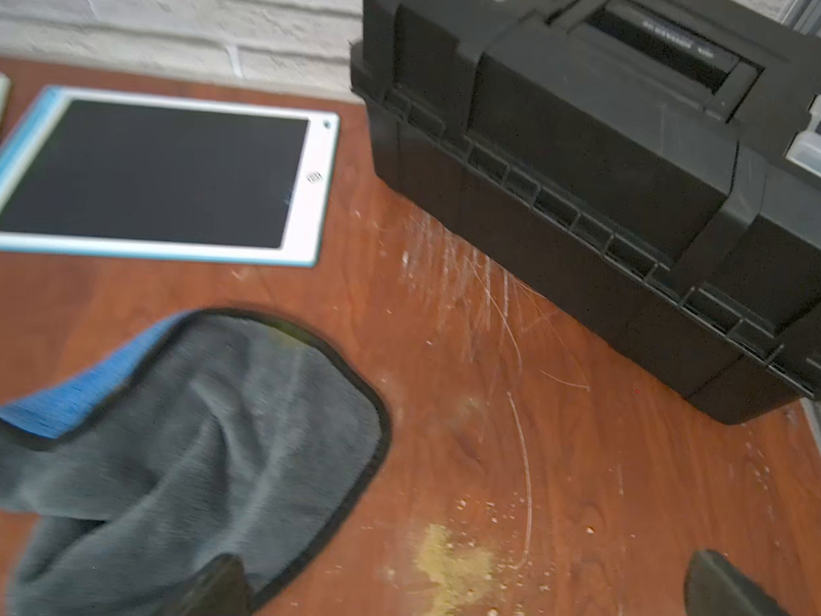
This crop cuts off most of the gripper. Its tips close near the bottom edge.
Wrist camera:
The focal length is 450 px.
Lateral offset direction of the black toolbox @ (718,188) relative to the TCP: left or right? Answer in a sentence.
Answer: To bring the tool in line with the black toolbox @ (718,188), nudge it right.
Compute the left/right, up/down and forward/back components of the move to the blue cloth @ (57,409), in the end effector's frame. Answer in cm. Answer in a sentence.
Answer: Measured from the fingertips in the tool frame, the blue cloth @ (57,409) lies 26.1 cm to the left, 7.6 cm down and 16.1 cm forward.
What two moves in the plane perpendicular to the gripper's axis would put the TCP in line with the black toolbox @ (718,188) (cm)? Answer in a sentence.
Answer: Aligning the claw with the black toolbox @ (718,188) in the gripper frame takes 12.4 cm to the right and 4.6 cm up.
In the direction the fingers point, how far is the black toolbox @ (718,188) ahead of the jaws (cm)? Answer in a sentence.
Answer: Along the gripper's pointing direction, the black toolbox @ (718,188) lies ahead of the fingertips by 17.5 cm.
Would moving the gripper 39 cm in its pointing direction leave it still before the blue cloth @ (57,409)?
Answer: No.
